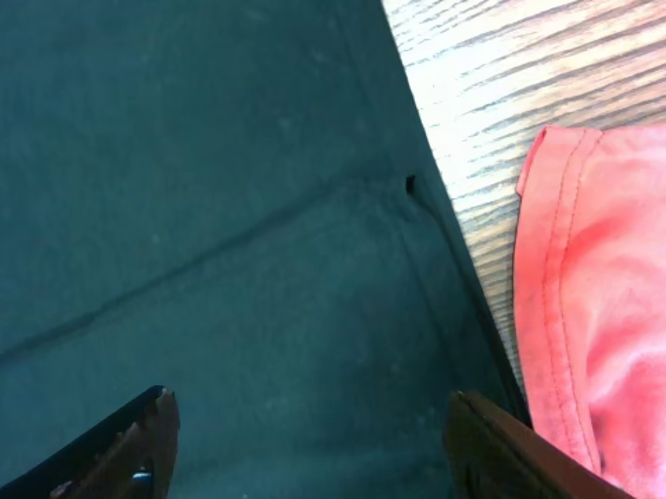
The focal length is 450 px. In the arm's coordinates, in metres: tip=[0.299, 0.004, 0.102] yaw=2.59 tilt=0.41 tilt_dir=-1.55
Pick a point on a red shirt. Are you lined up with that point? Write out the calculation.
Red shirt: pixel (633, 277)
Going straight down, the gripper lands at: (366, 304)
Error right in the image ≈ 0.102 m
Error up in the image ≈ 0.017 m
Image right, in the arm's axes = (cos(yaw), sin(yaw)) = (cos(2.59), sin(2.59)) = (-0.852, 0.524)
Image up, in the arm's axes = (-sin(yaw), cos(yaw)) = (-0.524, -0.852)
Move = error right × image right + error up × image up = 0.102 × (-0.852, 0.524) + 0.017 × (-0.524, -0.852) = (-0.096, 0.039) m
Goal = tip + move = (0.299, 0.004) + (-0.096, 0.039) = (0.203, 0.043) m
Length of the move = √((-0.096)² + 0.039²) = 0.104 m
Lined up (within 0.02 m)? 0.104 ≥ 0.02, so no
